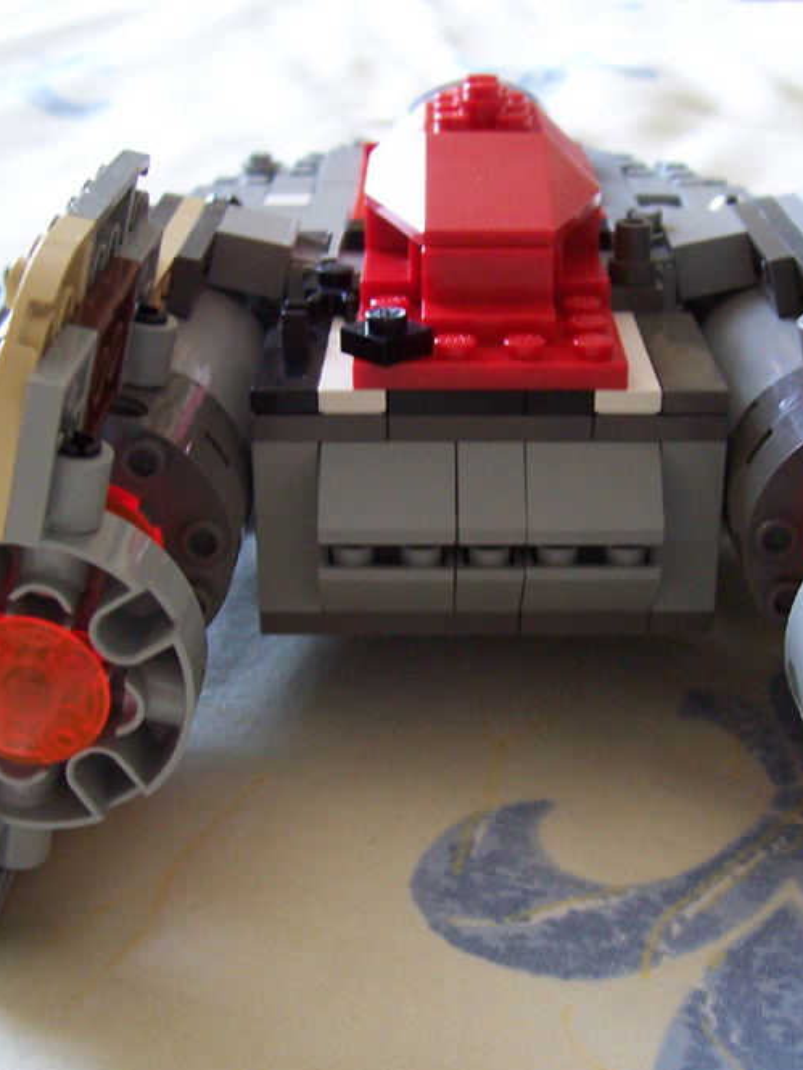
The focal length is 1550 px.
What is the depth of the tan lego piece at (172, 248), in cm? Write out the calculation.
Endpoints: (189, 195), (159, 307)
Physical size ≈ 1.6 cm
Size in the image = sqrt((189 - 159)^2 + (307 - 195)^2) = 116 px
Depth = focal length * physical size / size in the image = 1550 * 1.6 / 116 = 21.4 cm
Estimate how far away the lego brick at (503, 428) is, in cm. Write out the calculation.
Endpoints: (388, 428), (591, 428)
Physical size ≈ 2.5 cm
Size in the image = 591 - 388 = 203 px
Depth = focal length * physical size / size in the image = 1550 * 2.5 / 203 = 19.1 cm
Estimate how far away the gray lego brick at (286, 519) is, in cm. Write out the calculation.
Endpoints: (283, 441), (286, 620)
Physical size ≈ 2.2 cm
Size in the image = sqrt((286 - 283)^2 + (620 - 441)^2) = 179 px
Depth = focal length * physical size / size in the image = 1550 * 2.2 / 179 = 19.1 cm
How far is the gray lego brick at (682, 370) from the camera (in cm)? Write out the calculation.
Endpoints: (670, 311), (699, 415)
Physical size ≈ 1.4 cm
Size in the image = sqrt((699 - 670)^2 + (415 - 311)^2) = 108 px
Depth = focal length * physical size / size in the image = 1550 * 1.4 / 108 = 20.1 cm
